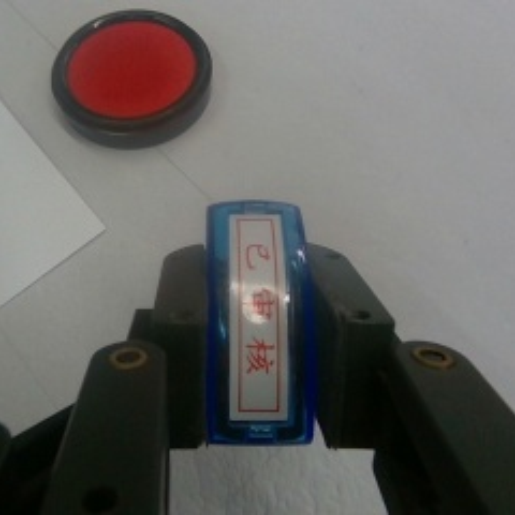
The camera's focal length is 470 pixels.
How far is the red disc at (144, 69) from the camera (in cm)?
20.4
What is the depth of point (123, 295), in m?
0.172
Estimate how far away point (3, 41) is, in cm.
22.5
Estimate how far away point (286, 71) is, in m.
0.212
